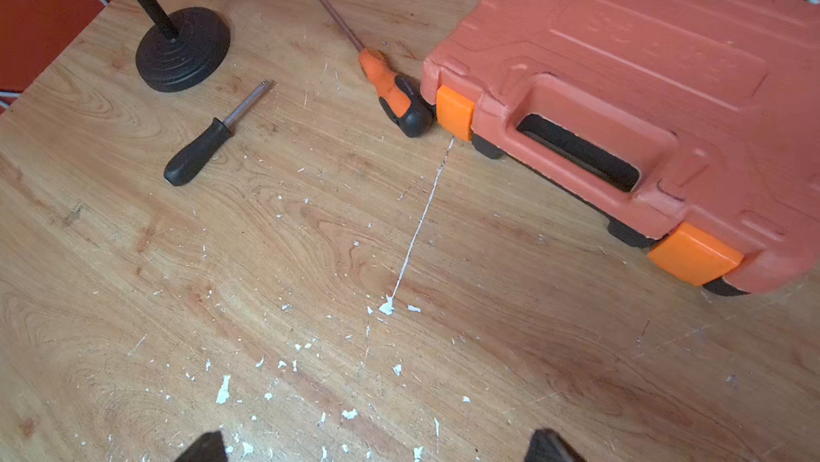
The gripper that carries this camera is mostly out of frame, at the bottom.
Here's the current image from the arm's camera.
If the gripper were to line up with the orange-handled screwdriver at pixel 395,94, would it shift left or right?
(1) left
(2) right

2

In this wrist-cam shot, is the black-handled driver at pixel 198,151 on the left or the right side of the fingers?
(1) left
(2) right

1

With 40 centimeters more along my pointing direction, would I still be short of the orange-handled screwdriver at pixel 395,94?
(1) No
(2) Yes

1

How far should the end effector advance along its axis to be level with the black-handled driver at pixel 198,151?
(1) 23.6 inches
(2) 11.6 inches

2

